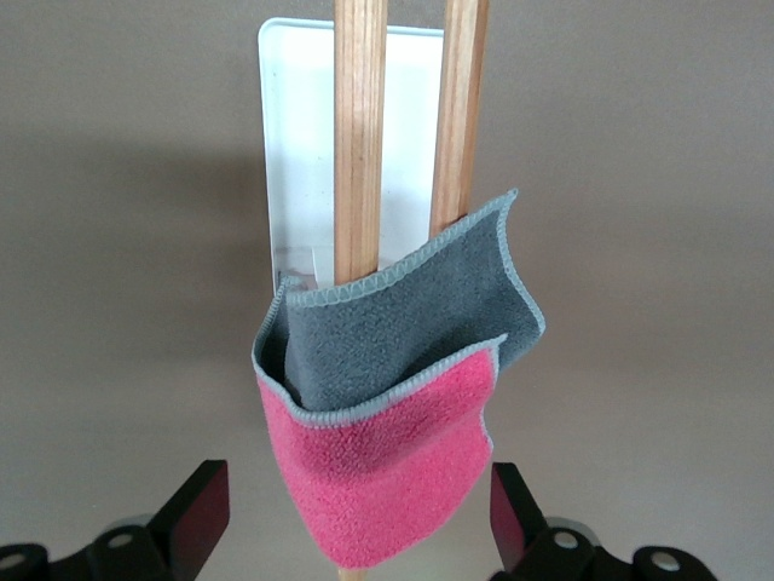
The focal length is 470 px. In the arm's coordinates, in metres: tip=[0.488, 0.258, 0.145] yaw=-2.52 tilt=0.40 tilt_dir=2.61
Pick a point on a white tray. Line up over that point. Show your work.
White tray: at (294, 47)
Spot straight below the gripper: (359, 460)
Offset right in the image ≈ -0.009 m
Offset up in the image ≈ 0.138 m
Image right, in the arm's axes = (cos(yaw), sin(yaw)) = (cos(-2.52), sin(-2.52)) = (-0.813, -0.582)
Image up, in the arm's axes = (-sin(yaw), cos(yaw)) = (0.582, -0.813)
Move = offset right * image right + offset up * image up = -0.009 * (-0.813, -0.582) + 0.138 * (0.582, -0.813) = (0.088, -0.107) m
Goal = tip + move = (0.488, 0.258) + (0.088, -0.107) = (0.576, 0.151) m
Distance to move = sqrt(0.088^2 + (-0.107)^2) = 0.139 m
Lined up to begin with (within 0.02 m)? 0.139 >= 0.02, so no
